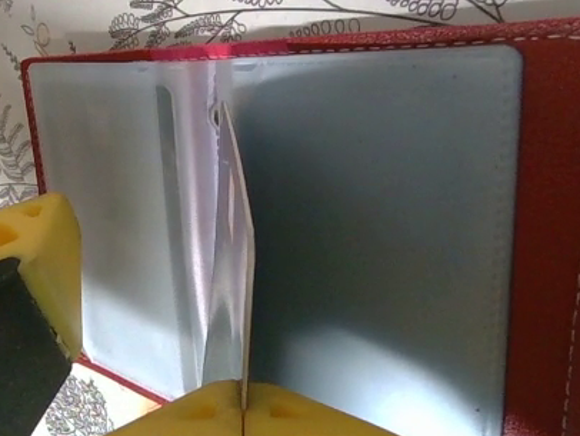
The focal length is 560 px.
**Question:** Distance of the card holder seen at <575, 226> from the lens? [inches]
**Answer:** 3.5 in

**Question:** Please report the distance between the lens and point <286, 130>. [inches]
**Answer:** 4.5 in

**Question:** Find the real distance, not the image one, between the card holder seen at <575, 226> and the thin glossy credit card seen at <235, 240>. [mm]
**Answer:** 67 mm

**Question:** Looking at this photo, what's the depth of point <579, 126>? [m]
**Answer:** 0.084 m

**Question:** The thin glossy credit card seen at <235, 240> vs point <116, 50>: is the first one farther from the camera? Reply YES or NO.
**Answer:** NO

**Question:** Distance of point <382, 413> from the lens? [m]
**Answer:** 0.116 m

